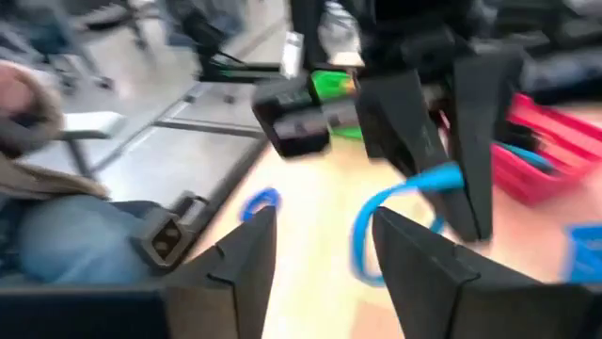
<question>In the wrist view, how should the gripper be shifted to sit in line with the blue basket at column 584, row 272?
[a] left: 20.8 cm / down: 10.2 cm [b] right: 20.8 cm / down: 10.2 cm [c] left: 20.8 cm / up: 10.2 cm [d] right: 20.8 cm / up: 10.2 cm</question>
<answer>[b]</answer>
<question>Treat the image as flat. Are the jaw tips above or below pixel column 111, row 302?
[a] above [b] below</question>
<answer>[a]</answer>
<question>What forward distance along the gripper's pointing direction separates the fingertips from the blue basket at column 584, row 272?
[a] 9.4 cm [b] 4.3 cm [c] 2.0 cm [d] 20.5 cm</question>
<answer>[a]</answer>
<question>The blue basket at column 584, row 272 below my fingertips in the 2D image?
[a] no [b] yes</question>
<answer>[b]</answer>
